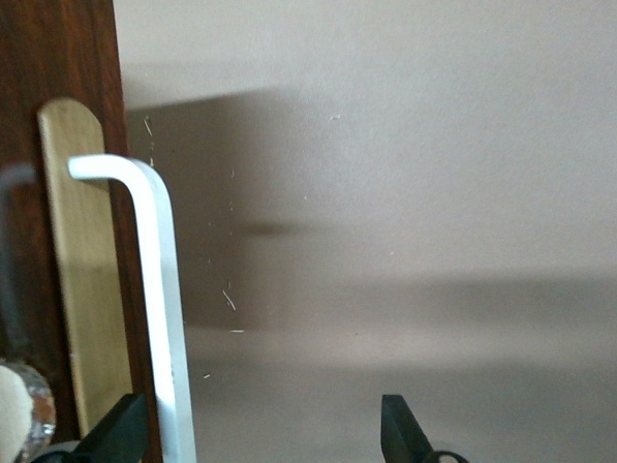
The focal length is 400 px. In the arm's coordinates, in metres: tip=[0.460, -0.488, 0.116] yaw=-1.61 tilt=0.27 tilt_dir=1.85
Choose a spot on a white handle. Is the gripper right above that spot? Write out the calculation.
White handle: pixel (147, 188)
Going straight down, the gripper lands at: (319, 310)
Gap right in the image ≈ -0.030 m
Gap up in the image ≈ 0.088 m
Image right, in the arm's axes = (cos(yaw), sin(yaw)) = (cos(-1.61), sin(-1.61)) = (-0.039, -0.999)
Image up, in the arm's axes = (-sin(yaw), cos(yaw)) = (0.999, -0.039)
Move = gap right · image right + gap up · image up = -0.030 · (-0.039, -0.999) + 0.088 · (0.999, -0.039) = (0.089, 0.027) m
New position = tip + move = (0.460, -0.488) + (0.089, 0.027) = (0.549, -0.461) m
Distance to move = √(0.089² + 0.027²) = 0.093 m
Lined up (within 0.02 m)? 0.093 ≥ 0.02, so no
